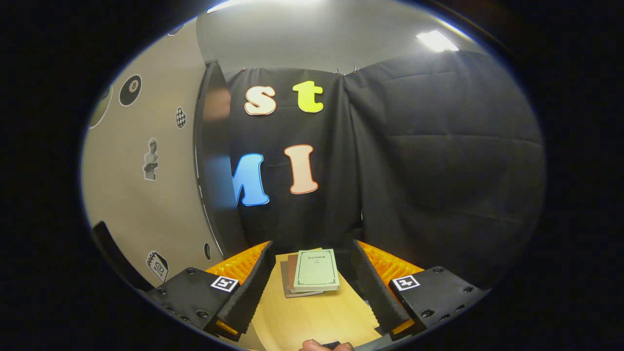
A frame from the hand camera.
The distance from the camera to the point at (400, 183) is 68.5 centimeters.
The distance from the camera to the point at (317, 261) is 59.7 centimeters.
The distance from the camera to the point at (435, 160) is 52.4 centimeters.
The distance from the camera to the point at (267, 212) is 82.3 centimeters.
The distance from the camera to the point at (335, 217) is 92.8 centimeters.
